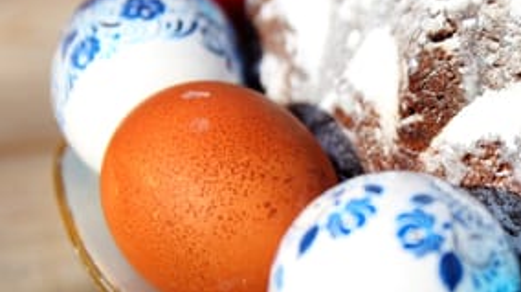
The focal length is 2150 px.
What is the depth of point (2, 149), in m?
0.594
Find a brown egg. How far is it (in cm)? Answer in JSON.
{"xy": [210, 191], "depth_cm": 44.4}
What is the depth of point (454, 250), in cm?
41.5
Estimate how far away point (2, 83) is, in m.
0.634
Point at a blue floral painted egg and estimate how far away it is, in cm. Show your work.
Pixel: (134, 56)
Edge pixels: (54, 111), (213, 2)
Apparent size = sqrt((213 - 54)**2 + (111 - 2)**2) = 193 px
Actual size ~ 4.4 cm
Distance = focal length * actual size / apparent size = 2150 * 4.4 / 193 = 49.0 cm
